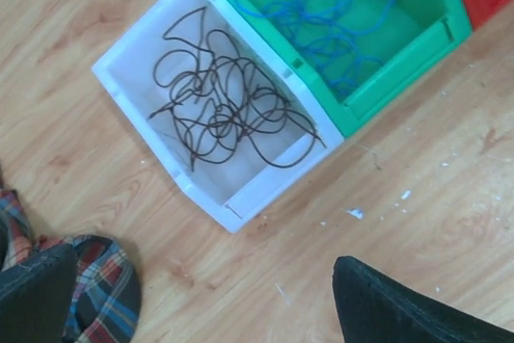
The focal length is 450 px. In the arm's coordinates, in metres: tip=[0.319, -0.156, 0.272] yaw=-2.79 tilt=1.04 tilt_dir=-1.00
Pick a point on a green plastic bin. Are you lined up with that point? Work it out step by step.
Green plastic bin: at (431, 8)
Going straight down, the gripper lands at: (306, 262)
Gap right in the picture ~ 0.100 m
Gap up in the picture ~ 0.191 m
Picture right, in the arm's axes = (cos(yaw), sin(yaw)) = (cos(-2.79), sin(-2.79)) = (-0.939, -0.344)
Picture up, in the arm's axes = (-sin(yaw), cos(yaw)) = (0.344, -0.939)
Move = gap right * picture right + gap up * picture up = 0.100 * (-0.939, -0.344) + 0.191 * (0.344, -0.939) = (-0.028, -0.214) m
New position = tip + move = (0.319, -0.156) + (-0.028, -0.214) = (0.291, -0.370) m
Distance to move = sqrt((-0.028)**2 + (-0.214)**2) = 0.216 m
Lined up (within 0.02 m)? 0.216 >= 0.02, so no
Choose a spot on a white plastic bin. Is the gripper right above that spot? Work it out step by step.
White plastic bin: at (232, 177)
Going straight down, the gripper lands at: (306, 262)
Gap right in the picture ~ -0.066 m
Gap up in the picture ~ 0.076 m
Picture right, in the arm's axes = (cos(yaw), sin(yaw)) = (cos(-2.79), sin(-2.79)) = (-0.939, -0.344)
Picture up, in the arm's axes = (-sin(yaw), cos(yaw)) = (0.344, -0.939)
Move = gap right * picture right + gap up * picture up = -0.066 * (-0.939, -0.344) + 0.076 * (0.344, -0.939) = (0.088, -0.049) m
New position = tip + move = (0.319, -0.156) + (0.088, -0.049) = (0.407, -0.205) m
Distance to move = sqrt(0.088**2 + (-0.049)**2) = 0.101 m
Lined up (within 0.02 m)? 0.101 >= 0.02, so no
